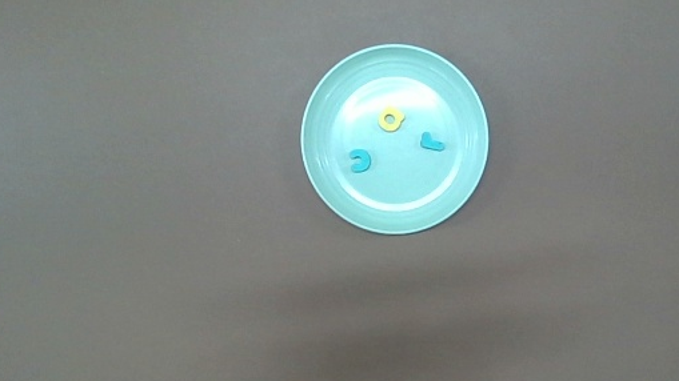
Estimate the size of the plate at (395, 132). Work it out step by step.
Physical size: about 19.8 cm
Opposite edges: (394, 44), (394, 233)
Apparent size = 233 - 44 = 189 px
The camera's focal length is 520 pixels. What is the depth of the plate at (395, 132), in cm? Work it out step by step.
Distance from the camera = focal length * physical size / apparent size = 520 * 19.8 / 189 = 54.5 cm
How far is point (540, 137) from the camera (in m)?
0.567
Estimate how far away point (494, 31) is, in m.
0.549
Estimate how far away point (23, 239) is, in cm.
58.6
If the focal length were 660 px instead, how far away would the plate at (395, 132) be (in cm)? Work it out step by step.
Distance from the camera = focal length * physical size / apparent size = 660 * 19.8 / 189 = 69.1 cm
